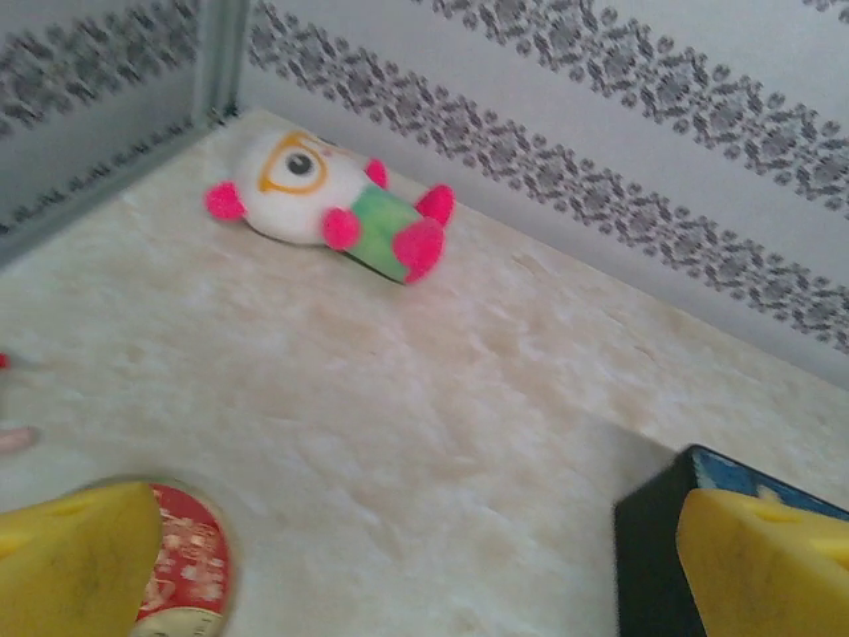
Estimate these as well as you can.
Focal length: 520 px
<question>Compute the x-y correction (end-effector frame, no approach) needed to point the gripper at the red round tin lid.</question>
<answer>It needs 4.0 in to the left and 5.3 in down.</answer>
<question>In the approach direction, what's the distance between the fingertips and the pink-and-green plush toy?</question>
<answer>Approximately 13.7 in.</answer>
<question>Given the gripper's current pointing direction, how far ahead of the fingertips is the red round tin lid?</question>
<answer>Close to 3.4 in.</answer>
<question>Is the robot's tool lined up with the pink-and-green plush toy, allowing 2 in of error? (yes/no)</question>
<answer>no</answer>
